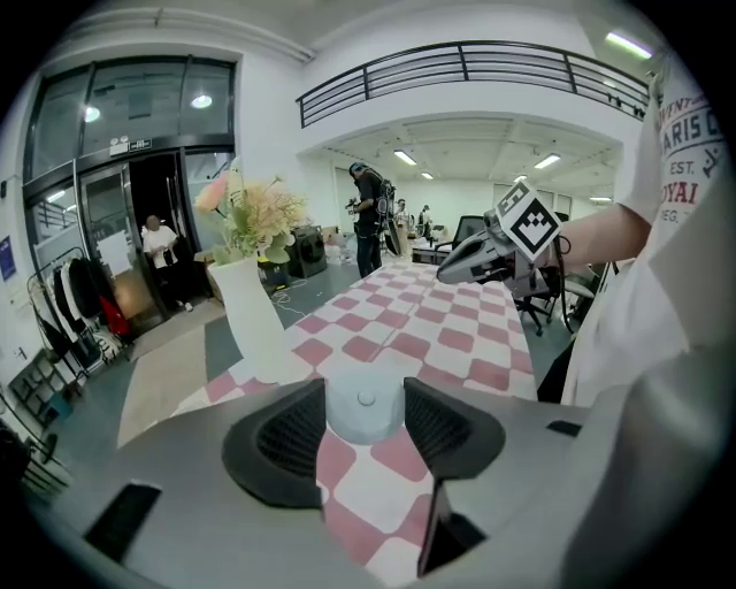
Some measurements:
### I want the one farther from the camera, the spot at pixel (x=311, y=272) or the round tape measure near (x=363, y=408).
The spot at pixel (x=311, y=272)

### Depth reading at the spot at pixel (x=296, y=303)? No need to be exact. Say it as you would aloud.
Two thousand one hundred twenty-six millimetres

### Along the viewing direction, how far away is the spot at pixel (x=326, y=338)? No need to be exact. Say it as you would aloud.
Four hundred thirteen millimetres

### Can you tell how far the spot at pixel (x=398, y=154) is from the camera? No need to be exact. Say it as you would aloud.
Three thousand four hundred millimetres

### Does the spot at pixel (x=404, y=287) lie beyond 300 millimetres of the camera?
Yes

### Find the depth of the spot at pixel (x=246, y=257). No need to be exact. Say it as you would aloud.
Two hundred ten millimetres

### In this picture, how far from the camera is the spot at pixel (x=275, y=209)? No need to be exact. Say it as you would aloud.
One hundred ninety-five millimetres

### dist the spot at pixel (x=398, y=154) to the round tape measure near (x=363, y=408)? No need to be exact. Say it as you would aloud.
Four thousand eight hundred four millimetres

